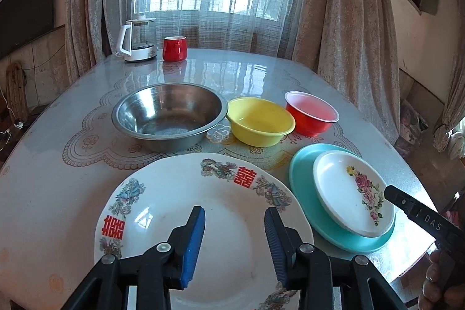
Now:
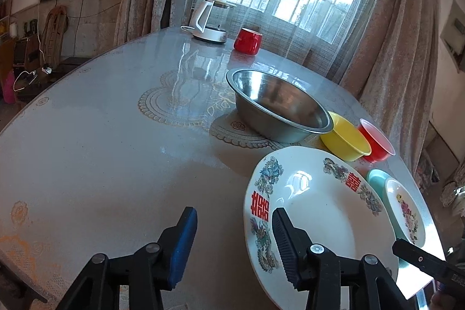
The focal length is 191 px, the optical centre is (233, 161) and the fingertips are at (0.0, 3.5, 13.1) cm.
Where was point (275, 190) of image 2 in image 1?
[134, 209]
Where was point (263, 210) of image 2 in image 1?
[116, 230]
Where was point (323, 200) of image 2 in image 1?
[208, 205]
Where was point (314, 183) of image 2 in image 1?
[193, 190]
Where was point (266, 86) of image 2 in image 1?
[158, 98]
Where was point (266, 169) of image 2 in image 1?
[123, 193]
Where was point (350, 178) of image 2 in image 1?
[241, 173]
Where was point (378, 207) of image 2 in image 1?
[284, 201]
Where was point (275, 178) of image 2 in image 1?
[135, 198]
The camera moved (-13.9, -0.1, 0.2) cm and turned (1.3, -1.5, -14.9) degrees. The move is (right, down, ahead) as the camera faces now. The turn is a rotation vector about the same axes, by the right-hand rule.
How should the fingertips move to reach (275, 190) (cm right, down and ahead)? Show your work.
In image 1: (134, 209)
Lens distortion: too large to triangulate
Depth by eye ≈ 16.5 cm
Right of the camera = (x − centre x) × depth / focal length = (275 − 233) × 16.5 / 191 = 3.6 cm
Down from the camera = (y − centre y) × depth / focal length = (190 − 161) × 16.5 / 191 = 2.5 cm
Offset = (right, down, depth) − fingertips = (3.6, 2.5, 16.5) − (0.0, 3.5, 13.1) = (3.6, -1.0, 3.4) cm
Would closing now pinch that exact spot? no
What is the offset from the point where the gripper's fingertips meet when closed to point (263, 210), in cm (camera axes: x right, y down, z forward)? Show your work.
In image 1: (116, 230)
Lens distortion: too large to triangulate
Depth by eye ≈ 14.1 cm
Right of the camera ≈ 2.3 cm
Down from the camera ≈ 3.8 cm
Offset = (right, down, depth) − fingertips = (2.3, 3.8, 14.1) − (0.0, 3.5, 13.1) = (2.3, 0.3, 1.0) cm
Would closing now pinch that exact spot? maybe
